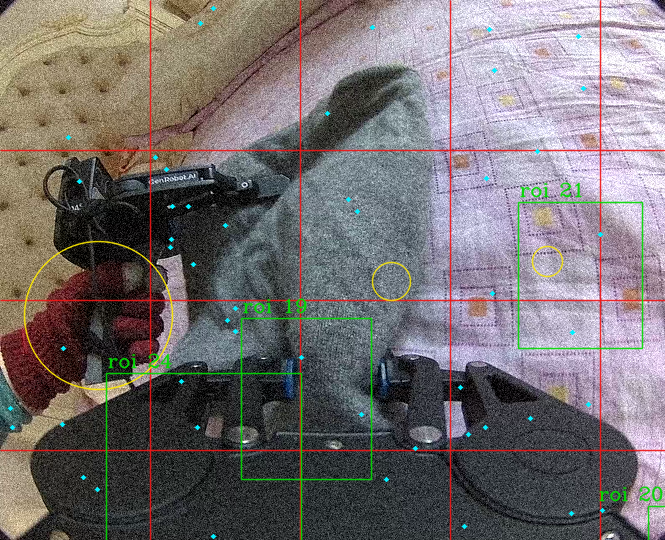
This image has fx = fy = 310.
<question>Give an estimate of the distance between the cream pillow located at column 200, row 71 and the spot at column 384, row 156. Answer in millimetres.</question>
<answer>561 mm or so.</answer>
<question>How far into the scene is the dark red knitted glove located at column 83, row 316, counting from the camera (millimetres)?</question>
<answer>That's 172 mm.</answer>
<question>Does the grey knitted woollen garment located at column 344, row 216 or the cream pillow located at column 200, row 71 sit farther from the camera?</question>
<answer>I'd go with the cream pillow.</answer>
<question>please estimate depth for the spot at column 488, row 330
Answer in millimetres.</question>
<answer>135 mm.</answer>
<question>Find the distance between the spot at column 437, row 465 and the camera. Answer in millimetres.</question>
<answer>That's 48 mm.</answer>
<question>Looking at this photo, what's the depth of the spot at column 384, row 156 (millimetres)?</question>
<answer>Maybe 161 mm.</answer>
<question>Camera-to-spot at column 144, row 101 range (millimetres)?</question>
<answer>It's 562 mm away.</answer>
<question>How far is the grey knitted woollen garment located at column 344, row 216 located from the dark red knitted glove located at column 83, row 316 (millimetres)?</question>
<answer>They're about 201 mm apart.</answer>
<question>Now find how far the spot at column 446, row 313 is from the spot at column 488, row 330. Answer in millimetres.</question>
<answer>Straight line: 25 mm.</answer>
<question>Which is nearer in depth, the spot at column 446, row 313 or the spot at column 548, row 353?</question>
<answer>Going with the spot at column 548, row 353.</answer>
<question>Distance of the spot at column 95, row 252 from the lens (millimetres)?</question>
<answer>Roughly 185 mm from the viewpoint.</answer>
